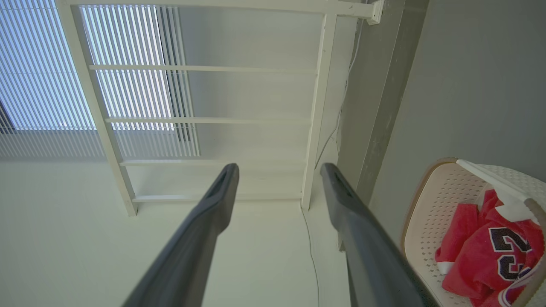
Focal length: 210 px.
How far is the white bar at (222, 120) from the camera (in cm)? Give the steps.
True size ≈ 84.7 cm
Opposite edges: (104, 119), (310, 121)
Size in the image = √((310 - 104)² + (121 - 119)²) = 206 px
Depth = focal length × true size / size in the image = 210 × 84.7 / 206 = 86.3 cm
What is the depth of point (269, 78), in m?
1.052
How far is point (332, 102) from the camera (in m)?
1.083
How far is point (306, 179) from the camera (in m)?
1.018
